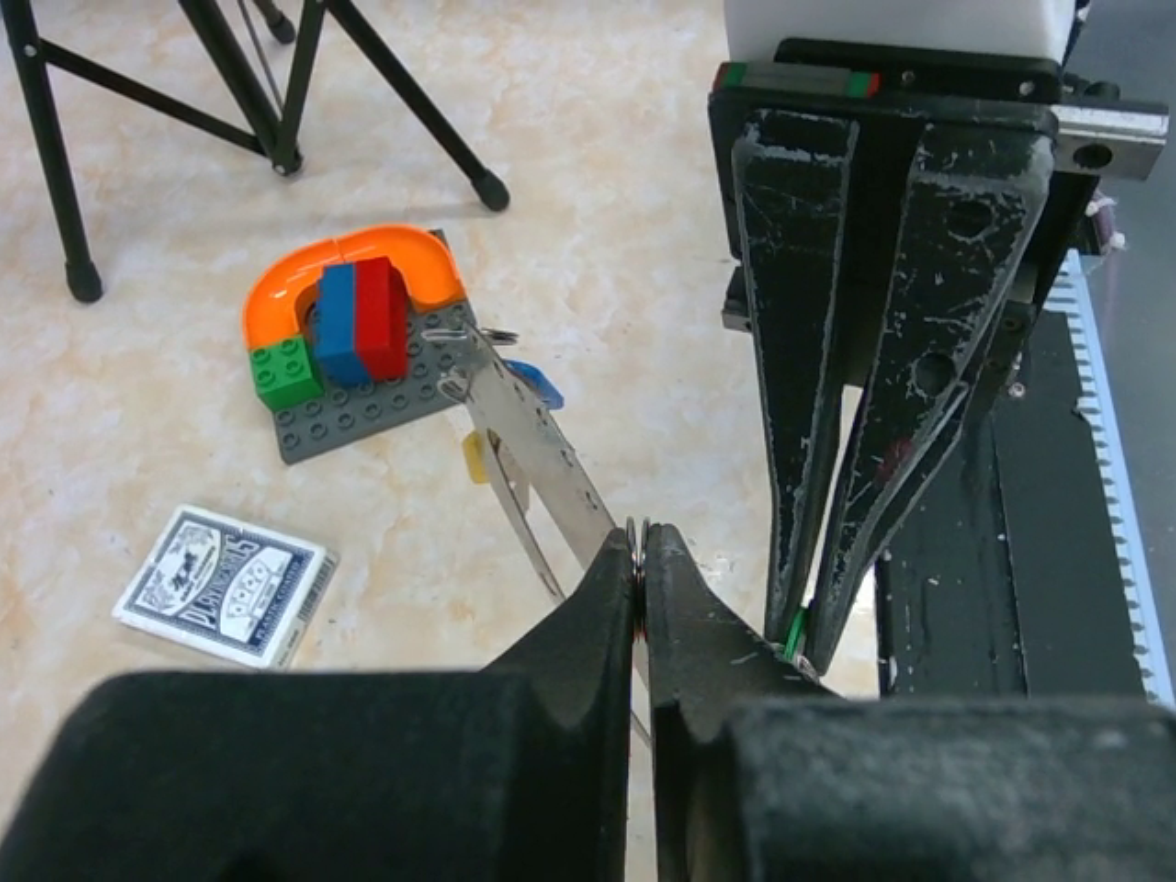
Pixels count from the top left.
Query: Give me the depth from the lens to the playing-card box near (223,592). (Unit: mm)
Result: 392 mm
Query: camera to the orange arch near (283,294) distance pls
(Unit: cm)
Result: 46.7 cm
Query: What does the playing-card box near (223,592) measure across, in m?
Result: 0.066 m
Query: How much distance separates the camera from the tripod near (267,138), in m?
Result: 0.519 m
